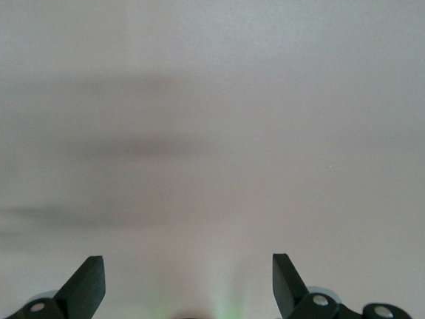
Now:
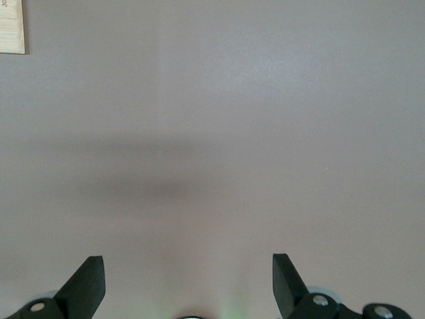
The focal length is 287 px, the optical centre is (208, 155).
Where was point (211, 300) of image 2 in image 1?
[207, 302]
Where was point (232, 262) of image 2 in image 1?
[228, 266]
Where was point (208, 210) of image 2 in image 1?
[201, 216]
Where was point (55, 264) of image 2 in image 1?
[35, 277]
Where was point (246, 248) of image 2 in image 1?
[243, 252]
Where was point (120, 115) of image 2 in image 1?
[90, 114]
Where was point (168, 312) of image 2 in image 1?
[162, 315]
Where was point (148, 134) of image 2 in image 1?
[127, 136]
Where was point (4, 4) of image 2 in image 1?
out of view
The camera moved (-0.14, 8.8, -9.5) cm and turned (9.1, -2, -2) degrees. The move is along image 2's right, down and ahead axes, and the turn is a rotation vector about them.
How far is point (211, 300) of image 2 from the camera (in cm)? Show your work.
In image 1: (207, 302)
Lens distortion: small
With the camera's turn undone = (207, 302) rotated by (-9.1, 2, 2) degrees = (211, 365)
Parallax in y = 365 - 300 = 65 px
Pixels from centre = 365 - 155 = 210 px
Depth = (focal length * move down - pixels from centre * move ahead) / parallax = (287 * 8.8 - 210 * (-9.5)) / 65 = (2525.6 - (-1995)) / 65 = 4520.6 / 65 = 69.5 cm
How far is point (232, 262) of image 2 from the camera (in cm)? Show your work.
In image 1: (228, 266)
Lens distortion: small
With the camera's turn undone = (228, 266) rotated by (-9.1, 2, 2) degrees = (235, 324)
Parallax in y = 324 - 262 = 62 px
Pixels from centre = 324 - 155 = 169 px
Depth = (focal length * move down - pixels from centre * move ahead) / parallax = (287 * 8.8 - 169 * (-9.5)) / 62 = (2525.6 - (-1605.5)) / 62 = 4131.1 / 62 = 66.6 cm
